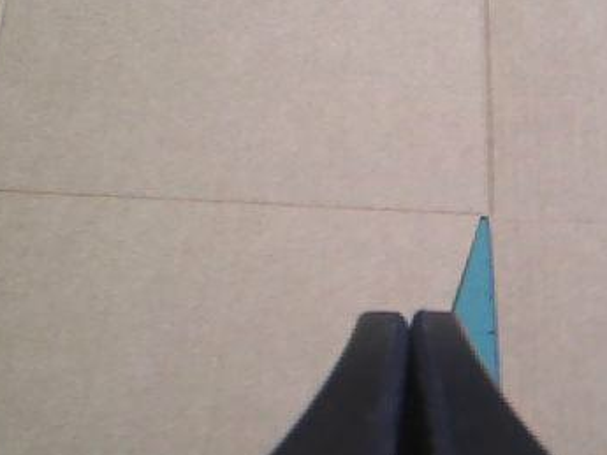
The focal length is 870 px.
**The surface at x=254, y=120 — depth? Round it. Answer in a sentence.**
It's roughly 0.30 metres from the lens.

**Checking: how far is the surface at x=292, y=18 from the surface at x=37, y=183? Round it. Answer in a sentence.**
That's roughly 0.10 metres.

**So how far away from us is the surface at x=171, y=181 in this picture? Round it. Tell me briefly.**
Estimated at 0.29 metres.

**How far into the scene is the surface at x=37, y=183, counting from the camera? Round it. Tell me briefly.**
0.29 metres or so.

